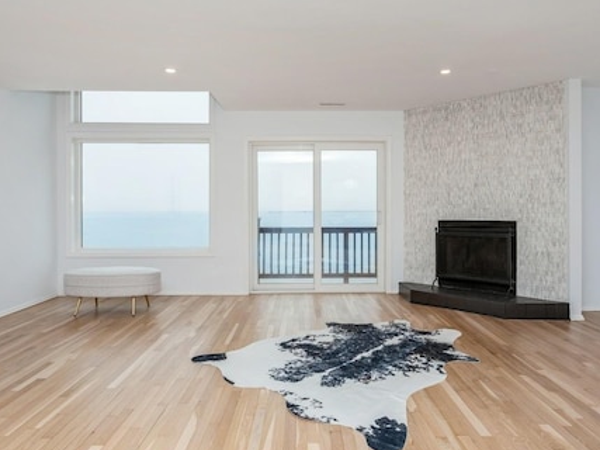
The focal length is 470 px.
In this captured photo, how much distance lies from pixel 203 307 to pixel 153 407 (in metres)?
2.76

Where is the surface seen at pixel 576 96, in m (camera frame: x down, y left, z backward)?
(-1.30, -2.80, -4.65)

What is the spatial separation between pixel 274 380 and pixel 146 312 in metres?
2.58

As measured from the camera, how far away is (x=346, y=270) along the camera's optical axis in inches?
251

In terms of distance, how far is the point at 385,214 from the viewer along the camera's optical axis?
20.4 ft

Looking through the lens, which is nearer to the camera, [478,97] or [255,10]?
[255,10]

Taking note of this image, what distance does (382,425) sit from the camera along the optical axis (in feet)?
8.07

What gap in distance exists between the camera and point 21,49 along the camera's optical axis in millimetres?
3824

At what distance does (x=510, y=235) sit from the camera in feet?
16.5

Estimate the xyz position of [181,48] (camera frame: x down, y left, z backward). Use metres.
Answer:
(-1.40, 0.93, -3.72)

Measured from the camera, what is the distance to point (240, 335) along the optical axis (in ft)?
14.1

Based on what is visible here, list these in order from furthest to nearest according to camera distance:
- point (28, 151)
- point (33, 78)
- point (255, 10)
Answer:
point (28, 151) > point (33, 78) > point (255, 10)

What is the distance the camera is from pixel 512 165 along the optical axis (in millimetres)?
5177

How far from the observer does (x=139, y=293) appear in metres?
5.08

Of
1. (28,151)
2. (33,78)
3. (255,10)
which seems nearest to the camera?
(255,10)

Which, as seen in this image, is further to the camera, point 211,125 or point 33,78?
point 211,125

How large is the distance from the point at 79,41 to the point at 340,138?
11.1ft

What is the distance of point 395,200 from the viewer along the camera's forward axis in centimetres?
617

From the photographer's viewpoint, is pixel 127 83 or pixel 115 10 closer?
pixel 115 10

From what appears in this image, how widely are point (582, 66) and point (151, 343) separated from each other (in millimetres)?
4538

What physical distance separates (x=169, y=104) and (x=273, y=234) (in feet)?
7.16

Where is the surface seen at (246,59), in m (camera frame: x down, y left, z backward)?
(-1.41, 0.45, -3.99)

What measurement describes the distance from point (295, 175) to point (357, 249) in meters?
1.30
